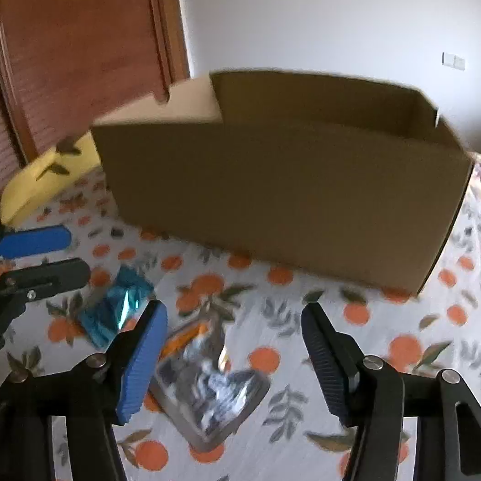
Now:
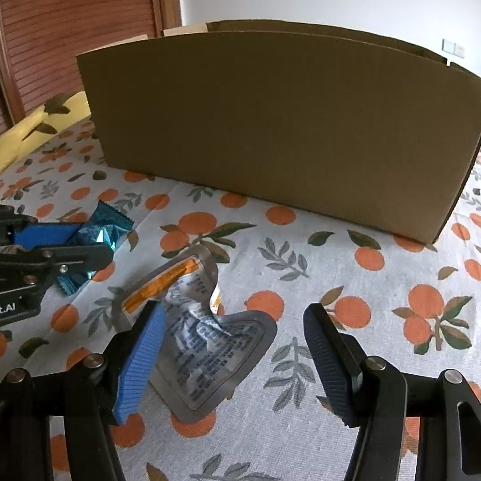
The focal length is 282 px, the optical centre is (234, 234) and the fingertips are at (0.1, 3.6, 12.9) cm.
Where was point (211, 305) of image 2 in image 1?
[219, 362]
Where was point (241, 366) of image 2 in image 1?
[243, 410]
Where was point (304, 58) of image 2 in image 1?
[299, 148]
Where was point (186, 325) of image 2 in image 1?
[200, 379]
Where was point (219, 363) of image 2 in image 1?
[226, 407]
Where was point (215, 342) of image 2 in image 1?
[223, 392]
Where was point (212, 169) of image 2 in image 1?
[220, 230]
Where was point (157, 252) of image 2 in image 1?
[173, 312]
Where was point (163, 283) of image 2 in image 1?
[181, 342]
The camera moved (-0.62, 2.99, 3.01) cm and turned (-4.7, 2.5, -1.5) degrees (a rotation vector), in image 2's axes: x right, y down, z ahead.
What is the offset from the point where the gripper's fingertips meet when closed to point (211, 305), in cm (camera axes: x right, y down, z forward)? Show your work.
In image 1: (219, 362)
Lens distortion: too large to triangulate
Depth by eye ≈ 12.9 cm
Right of the camera = (x − centre x) × depth ÷ focal length = (211 − 234) × 12.9 ÷ 282 = -1.1 cm
Down from the camera = (y − centre y) × depth ÷ focal length = (305 − 234) × 12.9 ÷ 282 = 3.2 cm
From the fingertips = (right, down, depth) − fingertips = (-1.1, 3.2, 12.9) − (0.1, 3.6, 12.9) = (-1.2, -0.4, 0.0) cm
Is that point where the fingertips would close? yes
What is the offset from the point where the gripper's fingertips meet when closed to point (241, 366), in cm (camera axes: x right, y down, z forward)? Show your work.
In image 1: (243, 410)
Lens distortion: too large to triangulate
Depth by eye ≈ 11.3 cm
Right of the camera ≈ 0.3 cm
Down from the camera ≈ 5.8 cm
From the fingertips = (right, down, depth) − fingertips = (0.3, 5.8, 11.3) − (0.1, 3.6, 12.9) = (0.2, 2.2, -1.6) cm
Is that point where the fingertips would close? maybe
